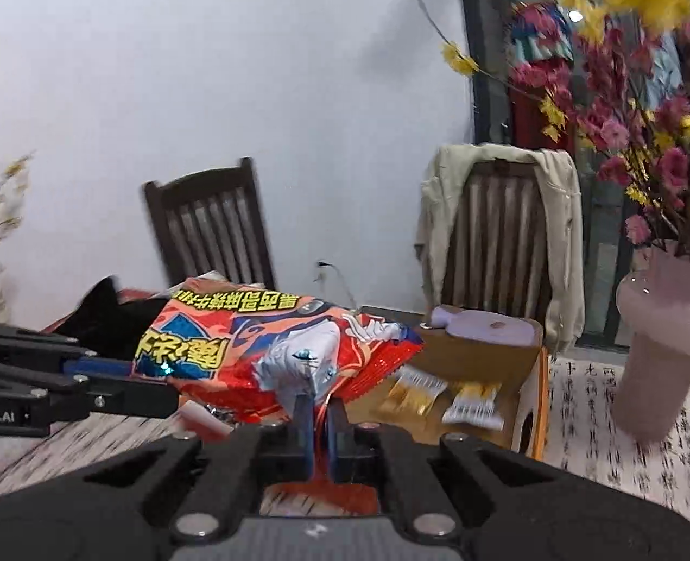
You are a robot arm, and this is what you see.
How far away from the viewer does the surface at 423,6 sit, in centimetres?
approx. 147.1 cm

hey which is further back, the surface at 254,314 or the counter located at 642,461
the counter located at 642,461

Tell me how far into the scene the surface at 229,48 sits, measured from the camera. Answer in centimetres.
approx. 108.0 cm

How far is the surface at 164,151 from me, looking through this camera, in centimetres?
approx. 94.0 cm

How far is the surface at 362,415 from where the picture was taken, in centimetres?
approx. 42.5 cm

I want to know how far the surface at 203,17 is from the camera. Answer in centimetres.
approx. 96.3 cm

